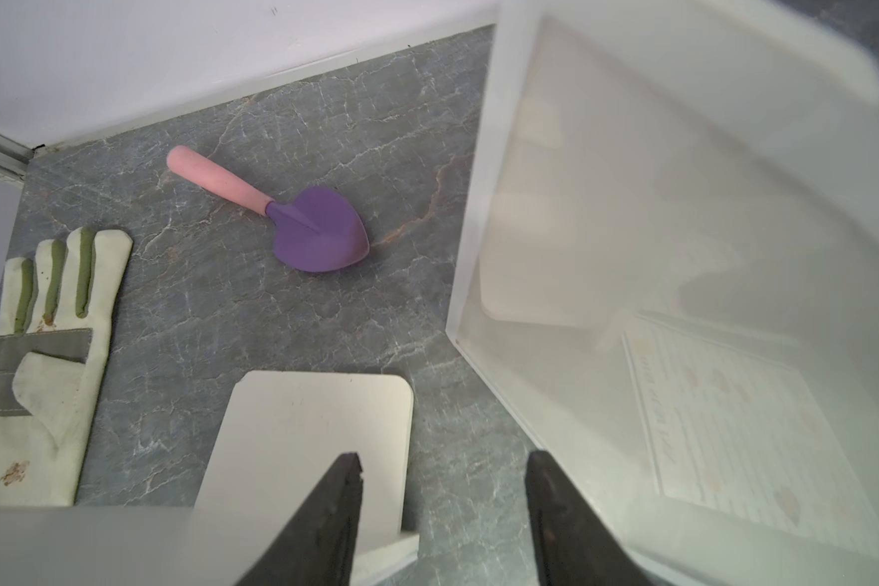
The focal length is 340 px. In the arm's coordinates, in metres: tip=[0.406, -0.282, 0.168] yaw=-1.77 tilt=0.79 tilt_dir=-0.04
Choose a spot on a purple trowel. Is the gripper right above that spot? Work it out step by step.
Purple trowel: pixel (319, 229)
Spot straight below the gripper: (469, 426)
Gap right in the picture ≈ -0.123 m
Gap up in the picture ≈ 0.150 m
Picture right, in the arm's axes = (cos(yaw), sin(yaw)) = (cos(-1.77), sin(-1.77)) = (-0.198, -0.980)
Picture up, in the arm's axes = (-sin(yaw), cos(yaw)) = (0.980, -0.198)
Move = gap right * picture right + gap up * picture up = -0.123 * (-0.198, -0.980) + 0.150 * (0.980, -0.198) = (0.171, 0.091) m
Goal = tip + move = (0.406, -0.282) + (0.171, 0.091) = (0.577, -0.191) m
Length of the move = sqrt(0.171^2 + 0.091^2) = 0.194 m
Lined up (within 0.02 m)? 0.194 >= 0.02, so no
